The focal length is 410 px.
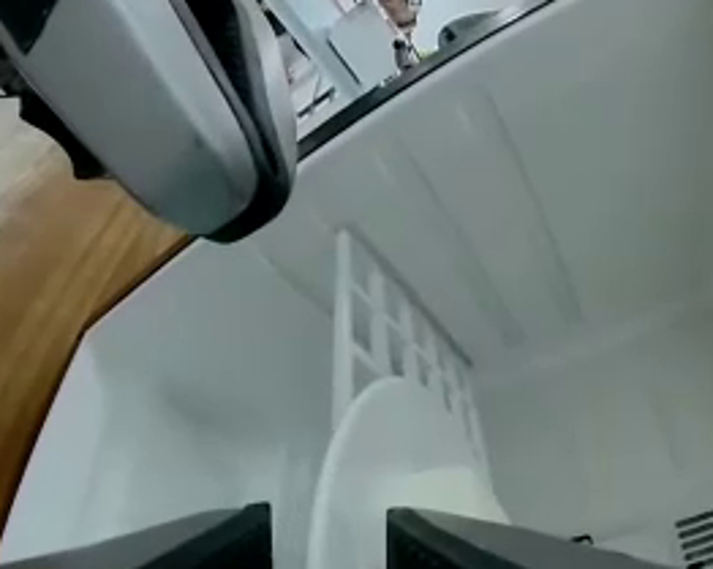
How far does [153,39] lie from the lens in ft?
0.21

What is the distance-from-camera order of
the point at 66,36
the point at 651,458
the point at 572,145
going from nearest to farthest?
the point at 66,36
the point at 572,145
the point at 651,458

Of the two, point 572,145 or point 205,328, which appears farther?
point 205,328

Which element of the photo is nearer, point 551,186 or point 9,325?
point 551,186

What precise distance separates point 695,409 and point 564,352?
0.309ft

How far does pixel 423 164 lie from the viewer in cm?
18.5

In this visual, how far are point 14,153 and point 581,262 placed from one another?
5.887ft

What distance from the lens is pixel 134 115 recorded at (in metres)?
0.07

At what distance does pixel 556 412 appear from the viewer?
0.851 ft

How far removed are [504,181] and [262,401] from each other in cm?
23.6

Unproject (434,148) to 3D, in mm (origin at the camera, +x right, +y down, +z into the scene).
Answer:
(35, -61, 179)

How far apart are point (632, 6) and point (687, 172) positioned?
93 millimetres

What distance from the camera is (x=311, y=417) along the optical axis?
12.73 inches

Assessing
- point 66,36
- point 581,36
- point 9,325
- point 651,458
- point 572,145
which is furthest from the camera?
point 9,325

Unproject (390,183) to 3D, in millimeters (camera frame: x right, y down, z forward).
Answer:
(16, -48, 192)

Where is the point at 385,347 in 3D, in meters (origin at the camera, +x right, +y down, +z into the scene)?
(0.014, 0.029, 0.192)

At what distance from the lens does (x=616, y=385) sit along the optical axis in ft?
0.81

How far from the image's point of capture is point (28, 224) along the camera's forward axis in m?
0.33

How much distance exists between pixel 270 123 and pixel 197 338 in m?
0.21

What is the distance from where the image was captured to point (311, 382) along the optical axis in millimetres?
293

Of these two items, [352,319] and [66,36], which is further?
[352,319]

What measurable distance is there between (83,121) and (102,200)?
16.84 inches

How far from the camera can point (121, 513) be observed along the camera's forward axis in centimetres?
23.7
